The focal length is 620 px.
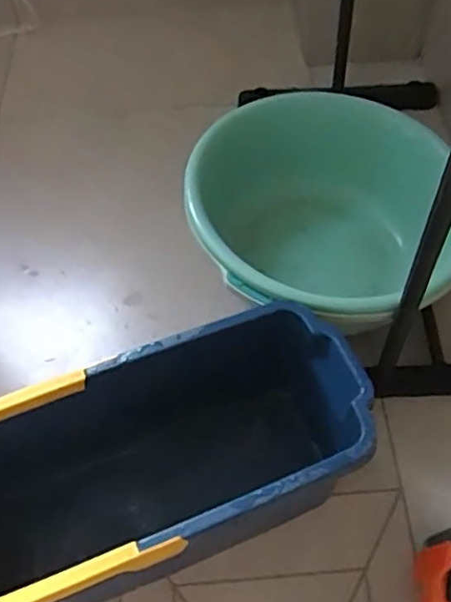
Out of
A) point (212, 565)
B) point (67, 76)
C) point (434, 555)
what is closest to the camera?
point (434, 555)

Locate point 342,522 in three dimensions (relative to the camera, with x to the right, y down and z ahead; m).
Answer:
(0.142, 0.269, 0.741)

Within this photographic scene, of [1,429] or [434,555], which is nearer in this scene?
[434,555]

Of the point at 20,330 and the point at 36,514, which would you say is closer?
the point at 36,514

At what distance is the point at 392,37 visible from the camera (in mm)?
1117

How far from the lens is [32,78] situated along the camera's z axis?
1524 millimetres

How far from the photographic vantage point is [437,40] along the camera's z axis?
3.510ft

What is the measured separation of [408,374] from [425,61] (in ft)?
2.068

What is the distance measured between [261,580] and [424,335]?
365 millimetres

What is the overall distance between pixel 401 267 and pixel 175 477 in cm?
44.9

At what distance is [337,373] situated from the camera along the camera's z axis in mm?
675

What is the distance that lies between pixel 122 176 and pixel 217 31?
414 mm

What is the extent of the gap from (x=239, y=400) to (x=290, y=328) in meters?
0.119

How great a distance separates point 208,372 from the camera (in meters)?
0.729

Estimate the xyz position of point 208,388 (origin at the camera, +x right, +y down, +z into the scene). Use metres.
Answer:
(-0.019, 0.104, 0.735)

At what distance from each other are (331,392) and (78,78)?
115.2 centimetres

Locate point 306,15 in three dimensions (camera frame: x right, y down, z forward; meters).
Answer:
(0.155, -0.542, 1.182)

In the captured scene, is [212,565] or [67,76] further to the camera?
[67,76]

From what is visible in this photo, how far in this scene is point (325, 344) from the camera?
0.665 m

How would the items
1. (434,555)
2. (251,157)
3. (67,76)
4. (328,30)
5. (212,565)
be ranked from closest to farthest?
1. (434,555)
2. (212,565)
3. (251,157)
4. (328,30)
5. (67,76)

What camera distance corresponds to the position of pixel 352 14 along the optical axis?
3.674 ft

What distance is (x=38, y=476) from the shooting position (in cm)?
73.9

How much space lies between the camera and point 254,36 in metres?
1.279
